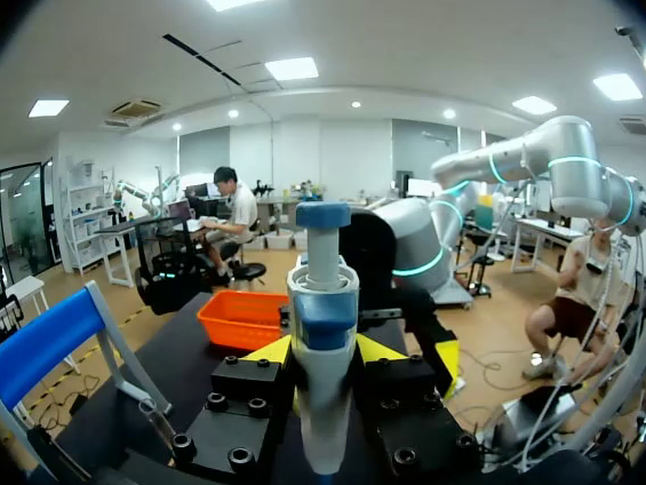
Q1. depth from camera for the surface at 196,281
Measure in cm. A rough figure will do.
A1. about 157 cm

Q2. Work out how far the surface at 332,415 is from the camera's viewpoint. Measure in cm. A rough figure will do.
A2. about 9 cm

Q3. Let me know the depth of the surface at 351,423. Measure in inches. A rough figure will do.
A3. about 13 in

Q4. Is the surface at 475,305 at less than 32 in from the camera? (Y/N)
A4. N

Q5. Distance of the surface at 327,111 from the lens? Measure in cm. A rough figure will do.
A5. about 443 cm

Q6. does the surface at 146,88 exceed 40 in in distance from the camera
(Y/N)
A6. Y

